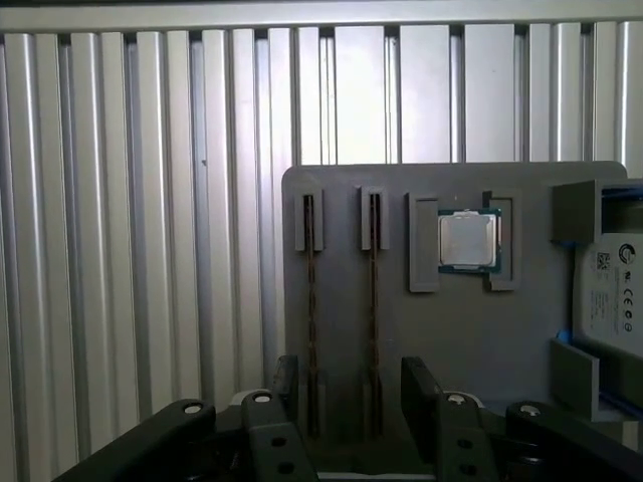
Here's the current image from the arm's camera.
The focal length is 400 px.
**For someone facing the lens head-on, which arm, right or left, could reach the grey parts holder located at (480, 330) without crossing their body?**
Left.

**Assuming grippers parked at each side edge of the image and the closer one picks things up, will the right gripper pick up the grey parts holder located at (480, 330)?**
Yes.

